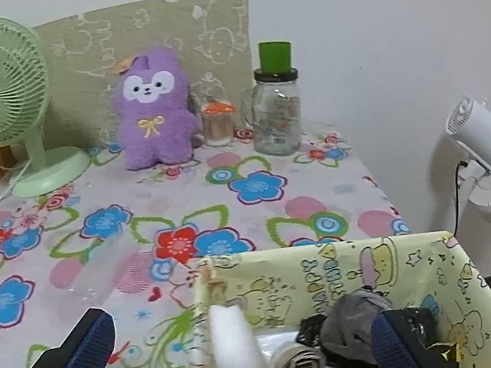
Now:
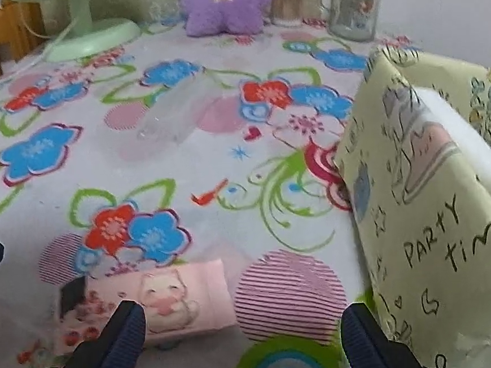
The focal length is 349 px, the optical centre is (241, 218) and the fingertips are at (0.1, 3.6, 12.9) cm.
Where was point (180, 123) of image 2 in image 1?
[103, 285]
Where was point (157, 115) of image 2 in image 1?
[87, 275]
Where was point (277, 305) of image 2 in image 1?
out of view
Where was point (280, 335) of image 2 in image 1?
out of view
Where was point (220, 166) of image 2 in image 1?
[126, 327]
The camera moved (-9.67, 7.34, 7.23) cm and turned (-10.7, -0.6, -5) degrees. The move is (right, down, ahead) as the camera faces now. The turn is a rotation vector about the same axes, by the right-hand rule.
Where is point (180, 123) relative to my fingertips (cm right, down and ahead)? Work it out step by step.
Match in image 1: (103, 285)
Lens distortion: too large to triangulate
Depth ≈ 29.1 cm
Right of the camera ≈ -5.2 cm
Down from the camera ≈ -8.2 cm
From the fingertips = (right, down, depth) - fingertips = (-5.2, -8.2, 29.1) - (0.1, 3.6, 12.9) = (-5.3, -11.8, 16.2) cm
If I closed now, would that point be between the fingertips? no
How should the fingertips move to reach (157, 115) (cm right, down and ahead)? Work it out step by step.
Match in image 1: (87, 275)
Lens distortion: too large to triangulate
Depth ≈ 30.3 cm
Right of the camera ≈ -7.7 cm
Down from the camera ≈ -9.4 cm
From the fingertips = (right, down, depth) - fingertips = (-7.7, -9.4, 30.3) - (0.1, 3.6, 12.9) = (-7.8, -13.0, 17.4) cm
If I closed now, would that point be between the fingertips? no
